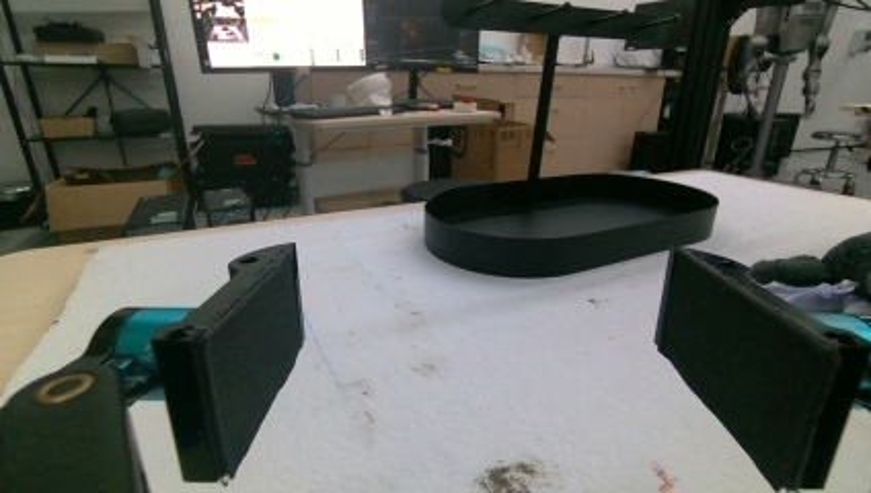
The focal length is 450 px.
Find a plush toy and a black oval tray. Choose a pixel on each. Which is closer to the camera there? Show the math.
Plush toy: pixel (820, 272), depth ≈ 29.8 cm
Black oval tray: pixel (570, 239), depth ≈ 34.3 cm
Comparison: 29.8 < 34.3
Answer: plush toy
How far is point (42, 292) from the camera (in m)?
0.322
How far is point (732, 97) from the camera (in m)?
2.952
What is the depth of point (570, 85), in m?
2.851
